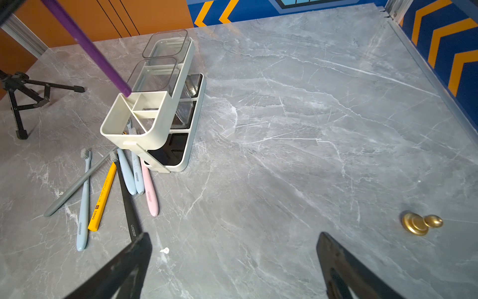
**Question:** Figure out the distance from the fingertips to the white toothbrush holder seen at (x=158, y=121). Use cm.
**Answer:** I estimate 18.3 cm.

